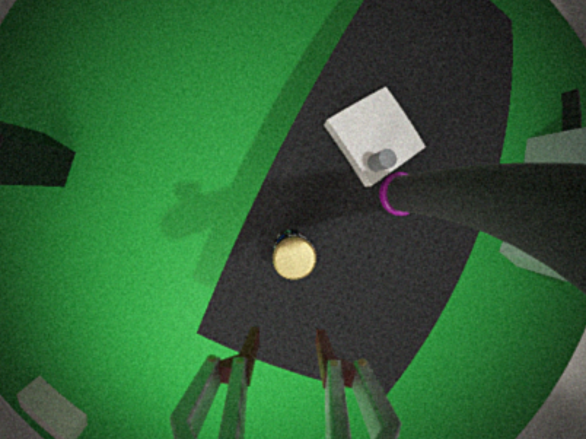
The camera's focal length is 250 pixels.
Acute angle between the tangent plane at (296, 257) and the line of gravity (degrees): 90 deg
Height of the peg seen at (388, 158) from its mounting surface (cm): 5.9 cm
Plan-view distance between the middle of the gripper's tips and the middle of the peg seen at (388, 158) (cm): 24.5 cm
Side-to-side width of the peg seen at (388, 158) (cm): 3.4 cm
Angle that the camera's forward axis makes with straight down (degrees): 5 deg
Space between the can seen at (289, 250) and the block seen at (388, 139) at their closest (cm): 15.9 cm
